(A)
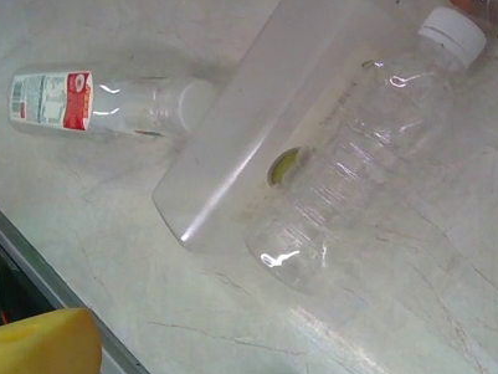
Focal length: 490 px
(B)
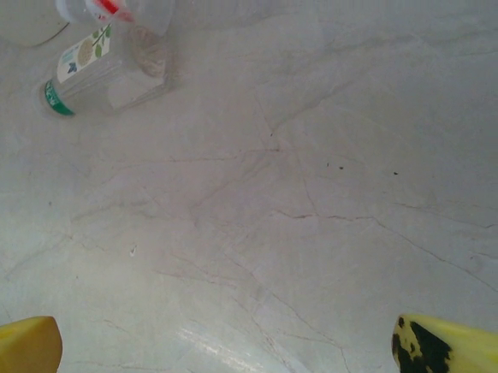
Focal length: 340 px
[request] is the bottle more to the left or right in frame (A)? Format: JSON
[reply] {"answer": "right"}
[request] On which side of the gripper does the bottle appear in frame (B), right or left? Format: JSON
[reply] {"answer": "left"}
